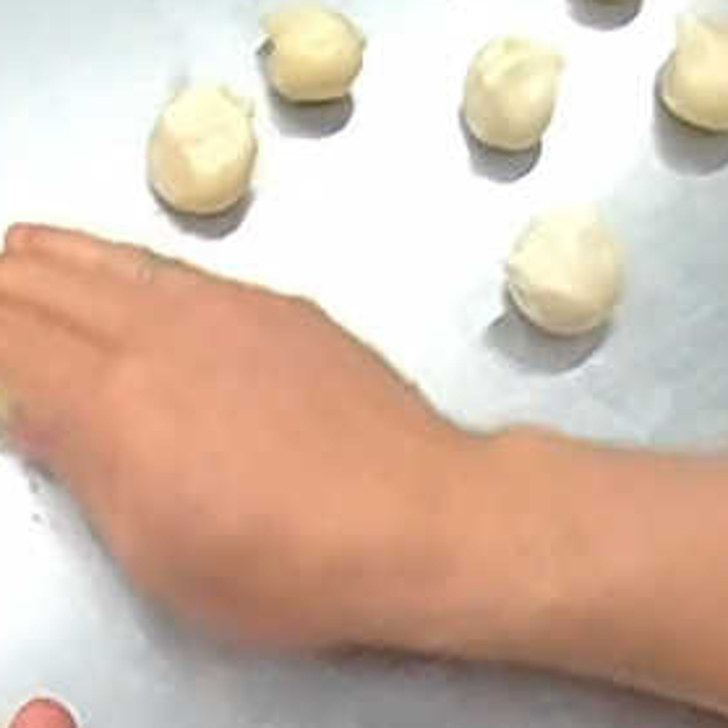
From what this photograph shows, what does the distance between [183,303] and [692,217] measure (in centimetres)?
18.2

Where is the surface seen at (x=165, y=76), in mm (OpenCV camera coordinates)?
(-65, -94, 504)

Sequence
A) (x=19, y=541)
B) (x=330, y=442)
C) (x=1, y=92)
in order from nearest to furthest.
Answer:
(x=330, y=442), (x=19, y=541), (x=1, y=92)

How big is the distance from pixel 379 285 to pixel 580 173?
0.078 metres

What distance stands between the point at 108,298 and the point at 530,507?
0.124 metres

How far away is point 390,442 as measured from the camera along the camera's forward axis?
1.253 feet

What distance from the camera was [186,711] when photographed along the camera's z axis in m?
0.424

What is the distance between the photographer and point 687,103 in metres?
0.499

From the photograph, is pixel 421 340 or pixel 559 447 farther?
pixel 421 340

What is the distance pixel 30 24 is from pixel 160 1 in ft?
0.144

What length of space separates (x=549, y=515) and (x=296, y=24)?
19.3cm

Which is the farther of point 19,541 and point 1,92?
point 1,92

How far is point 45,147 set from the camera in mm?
492

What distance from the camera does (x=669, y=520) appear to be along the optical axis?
1.208 feet

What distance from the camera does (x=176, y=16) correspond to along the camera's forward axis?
513 millimetres

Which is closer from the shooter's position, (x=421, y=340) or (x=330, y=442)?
(x=330, y=442)

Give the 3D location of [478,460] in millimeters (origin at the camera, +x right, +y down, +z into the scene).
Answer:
(28, 23, 382)

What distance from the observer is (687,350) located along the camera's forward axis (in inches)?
18.67

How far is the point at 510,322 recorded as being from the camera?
1.578 ft

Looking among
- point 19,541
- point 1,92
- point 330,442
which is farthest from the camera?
point 1,92

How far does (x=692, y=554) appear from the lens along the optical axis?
363 mm

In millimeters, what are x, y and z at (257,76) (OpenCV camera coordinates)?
(-35, -94, 508)
